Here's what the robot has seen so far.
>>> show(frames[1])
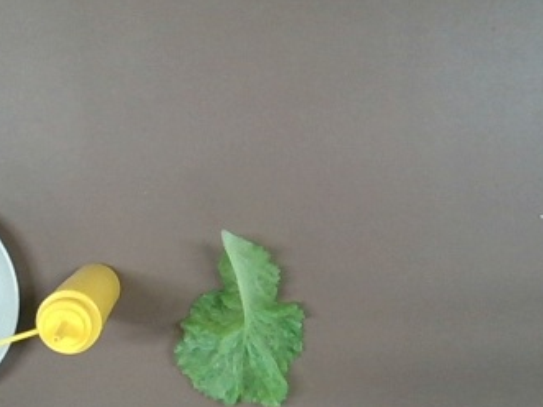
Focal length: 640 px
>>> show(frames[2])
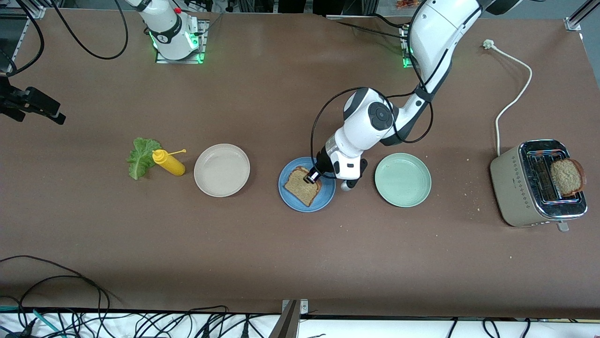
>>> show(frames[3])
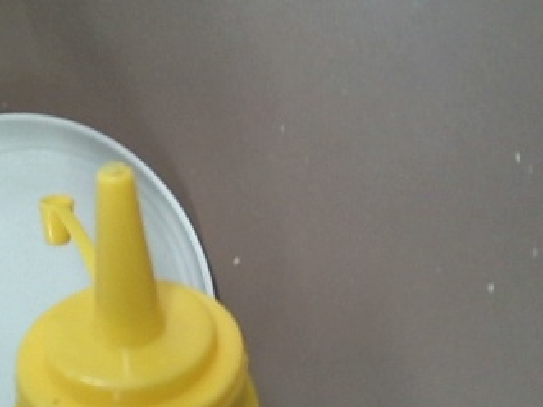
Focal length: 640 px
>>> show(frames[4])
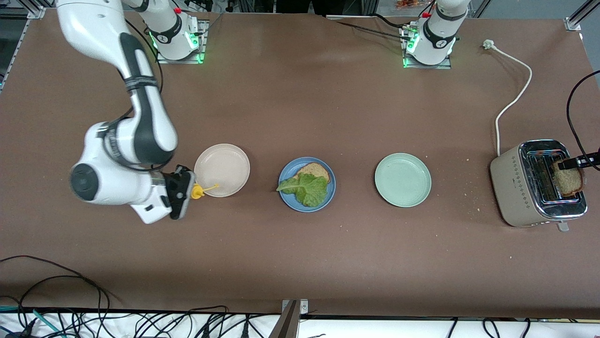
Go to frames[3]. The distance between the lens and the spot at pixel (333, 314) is 30.0 cm.
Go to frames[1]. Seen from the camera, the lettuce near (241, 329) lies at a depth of 57.4 cm.
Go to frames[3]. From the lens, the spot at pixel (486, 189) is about 29.2 cm away.
